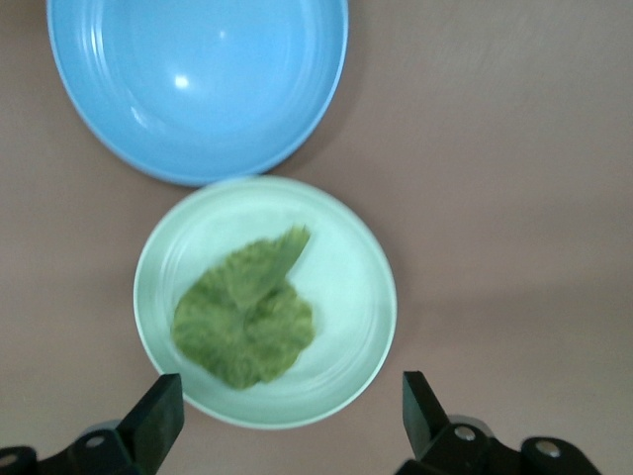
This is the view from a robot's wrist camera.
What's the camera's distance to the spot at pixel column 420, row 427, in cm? 12.2 cm, roughly.
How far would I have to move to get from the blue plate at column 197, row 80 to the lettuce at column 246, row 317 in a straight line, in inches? I get 7.0 in.
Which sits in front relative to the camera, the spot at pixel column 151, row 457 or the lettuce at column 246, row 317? The spot at pixel column 151, row 457, by the look of it.
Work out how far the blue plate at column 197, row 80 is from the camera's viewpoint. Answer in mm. 274 mm or so.
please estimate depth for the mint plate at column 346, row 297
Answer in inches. Maybe 11.6 in.
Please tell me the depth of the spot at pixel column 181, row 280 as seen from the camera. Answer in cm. Around 29.6 cm.
